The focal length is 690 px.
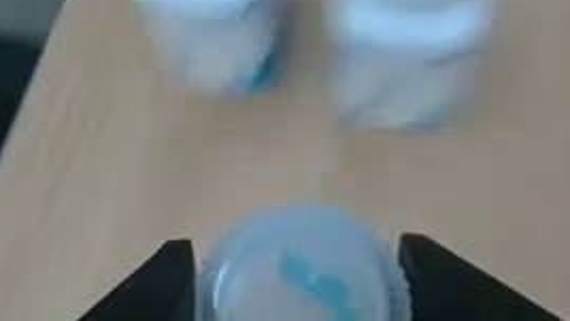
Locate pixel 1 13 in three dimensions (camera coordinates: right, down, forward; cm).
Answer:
(-54.9, -28.3, 128.4)

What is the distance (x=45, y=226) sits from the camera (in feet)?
0.75

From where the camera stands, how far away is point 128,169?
0.23m

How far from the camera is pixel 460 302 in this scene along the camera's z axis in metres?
0.08

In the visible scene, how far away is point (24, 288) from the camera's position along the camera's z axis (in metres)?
0.22

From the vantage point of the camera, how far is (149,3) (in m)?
0.19

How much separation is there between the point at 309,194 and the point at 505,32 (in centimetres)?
22.9

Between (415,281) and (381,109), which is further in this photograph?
(381,109)

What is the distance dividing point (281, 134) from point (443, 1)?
0.08m

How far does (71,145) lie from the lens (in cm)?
23.7

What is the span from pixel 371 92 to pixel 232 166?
53mm

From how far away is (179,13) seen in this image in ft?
0.63

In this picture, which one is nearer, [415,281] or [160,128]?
[415,281]

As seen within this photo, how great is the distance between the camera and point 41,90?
0.24 metres

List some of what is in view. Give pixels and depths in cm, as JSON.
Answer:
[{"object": "small white-capped medicine bottle", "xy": [303, 309], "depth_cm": 9.6}]

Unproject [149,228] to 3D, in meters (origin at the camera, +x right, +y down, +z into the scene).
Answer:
(-0.045, 0.023, 0.225)

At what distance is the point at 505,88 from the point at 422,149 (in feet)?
0.61

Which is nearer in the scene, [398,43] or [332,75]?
[398,43]
